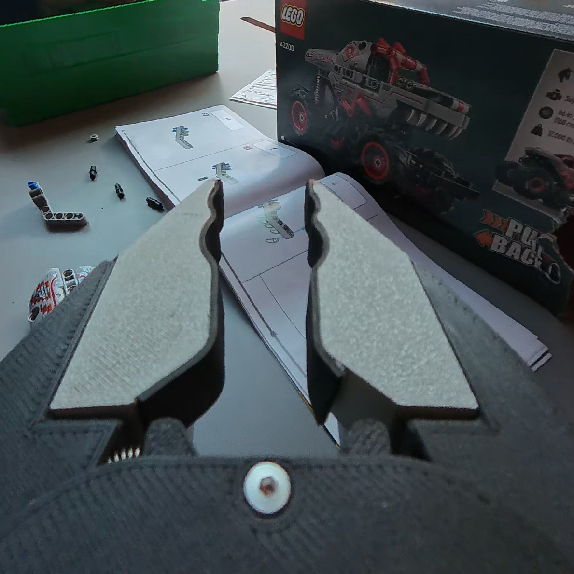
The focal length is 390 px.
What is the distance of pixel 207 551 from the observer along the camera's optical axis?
0.05m

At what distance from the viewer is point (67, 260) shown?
10.42 inches

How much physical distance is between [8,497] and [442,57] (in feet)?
0.81

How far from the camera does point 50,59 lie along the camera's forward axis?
1.167 feet

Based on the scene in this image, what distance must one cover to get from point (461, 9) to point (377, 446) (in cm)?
23.4

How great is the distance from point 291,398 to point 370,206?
149 millimetres

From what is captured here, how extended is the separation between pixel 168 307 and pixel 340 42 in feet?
0.80

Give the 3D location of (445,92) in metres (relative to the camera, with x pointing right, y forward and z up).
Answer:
(0.090, 0.210, 0.113)

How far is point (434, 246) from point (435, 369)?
0.727ft

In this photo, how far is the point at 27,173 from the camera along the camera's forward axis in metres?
0.33

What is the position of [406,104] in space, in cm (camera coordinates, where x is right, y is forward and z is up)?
(7.5, 23.2, 11.7)

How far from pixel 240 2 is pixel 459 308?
37.34 inches

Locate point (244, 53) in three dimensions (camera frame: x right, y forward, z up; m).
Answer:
(-0.067, 0.549, 0.368)

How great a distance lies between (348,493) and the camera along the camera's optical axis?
0.06m

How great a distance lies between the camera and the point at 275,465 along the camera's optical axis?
57 millimetres

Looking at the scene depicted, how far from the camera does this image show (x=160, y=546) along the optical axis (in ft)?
0.16

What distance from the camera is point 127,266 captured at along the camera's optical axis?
0.09 meters

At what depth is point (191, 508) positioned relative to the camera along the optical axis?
0.05 m
